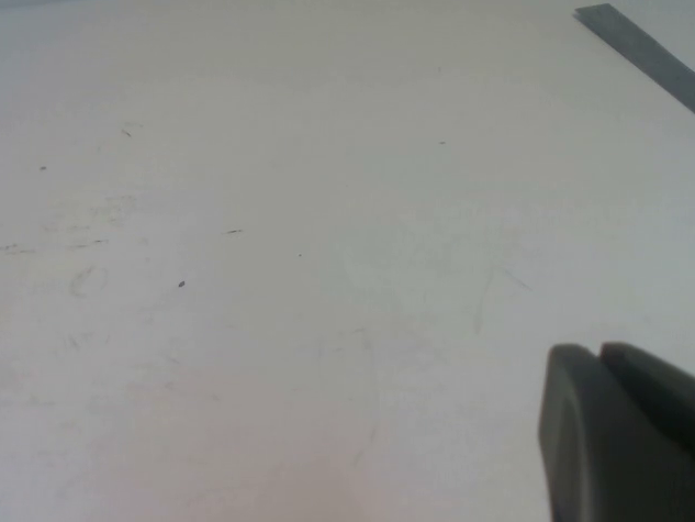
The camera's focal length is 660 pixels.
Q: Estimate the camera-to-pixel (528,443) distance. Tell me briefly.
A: Approximately 0.271 metres.
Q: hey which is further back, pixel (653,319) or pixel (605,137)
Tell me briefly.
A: pixel (605,137)
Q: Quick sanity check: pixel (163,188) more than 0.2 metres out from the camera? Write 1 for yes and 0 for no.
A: 1
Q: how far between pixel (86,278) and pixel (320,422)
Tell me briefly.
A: The distance is about 0.174 metres.
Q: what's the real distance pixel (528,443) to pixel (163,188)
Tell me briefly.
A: Straight line: 0.284 metres.
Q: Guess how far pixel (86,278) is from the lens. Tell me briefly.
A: Looks like 0.380 metres.
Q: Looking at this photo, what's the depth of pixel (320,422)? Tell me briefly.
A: Approximately 0.290 metres.
